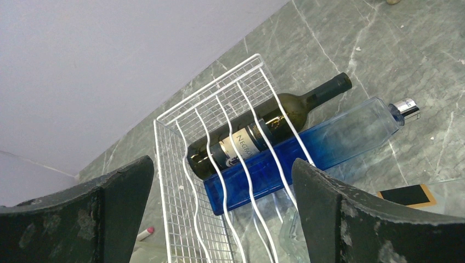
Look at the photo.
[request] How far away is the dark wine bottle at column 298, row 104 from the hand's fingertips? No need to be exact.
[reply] roughly 26 centimetres
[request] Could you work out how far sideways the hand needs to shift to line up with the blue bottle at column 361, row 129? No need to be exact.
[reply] right 17 centimetres
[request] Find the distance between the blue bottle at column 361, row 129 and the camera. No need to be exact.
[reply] roughly 30 centimetres
